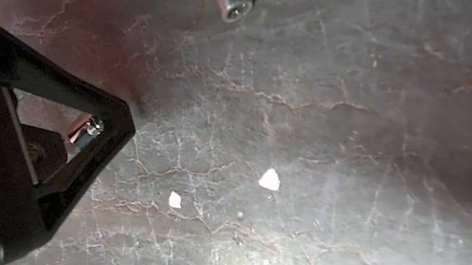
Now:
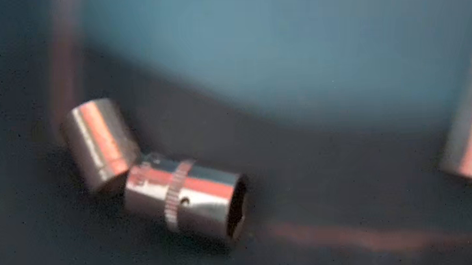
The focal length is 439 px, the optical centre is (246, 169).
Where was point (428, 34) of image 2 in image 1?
out of view
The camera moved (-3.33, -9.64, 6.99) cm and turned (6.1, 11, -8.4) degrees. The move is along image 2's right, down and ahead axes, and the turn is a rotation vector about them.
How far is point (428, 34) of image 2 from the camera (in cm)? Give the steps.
Same point in image 1: out of view, so can't triangulate
Depth ~ 10.0 cm
